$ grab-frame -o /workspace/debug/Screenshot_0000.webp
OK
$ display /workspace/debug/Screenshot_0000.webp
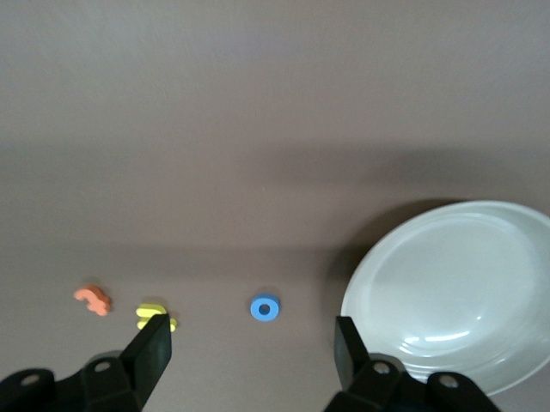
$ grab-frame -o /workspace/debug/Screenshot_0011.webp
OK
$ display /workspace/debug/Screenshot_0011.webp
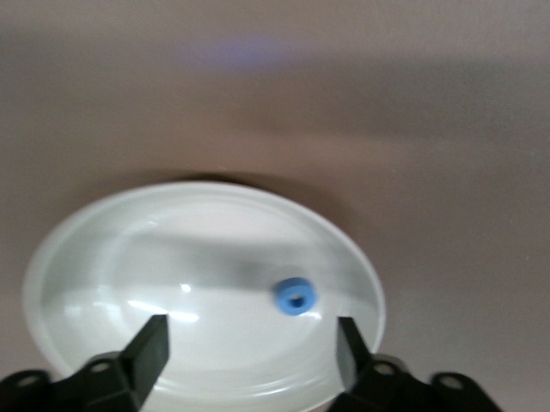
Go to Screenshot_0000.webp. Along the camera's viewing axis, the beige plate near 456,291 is 11.5 inches out.
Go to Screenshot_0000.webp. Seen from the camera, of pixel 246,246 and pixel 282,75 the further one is pixel 246,246.
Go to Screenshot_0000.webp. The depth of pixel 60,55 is 9.3 inches.
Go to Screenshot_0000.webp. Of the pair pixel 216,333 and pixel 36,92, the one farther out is pixel 216,333.
